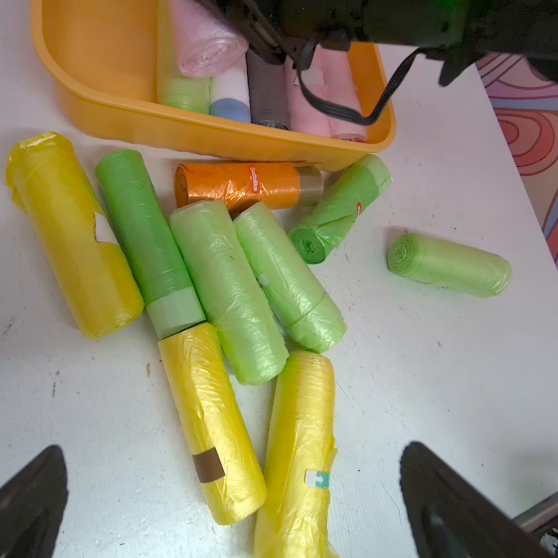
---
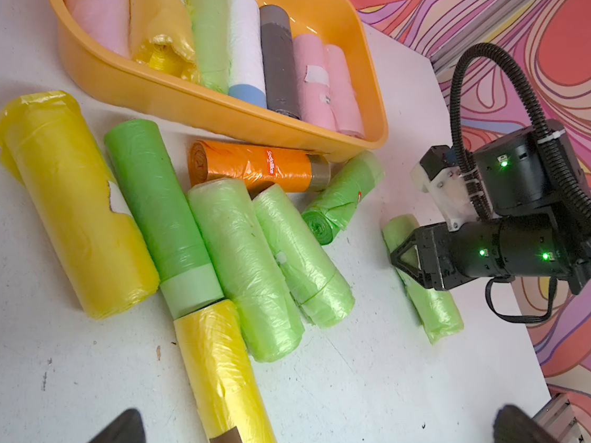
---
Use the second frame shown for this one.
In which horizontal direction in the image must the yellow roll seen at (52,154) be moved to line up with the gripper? right
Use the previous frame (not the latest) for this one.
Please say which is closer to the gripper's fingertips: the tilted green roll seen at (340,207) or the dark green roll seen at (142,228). the dark green roll
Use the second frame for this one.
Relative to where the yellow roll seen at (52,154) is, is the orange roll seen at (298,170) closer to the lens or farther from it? farther
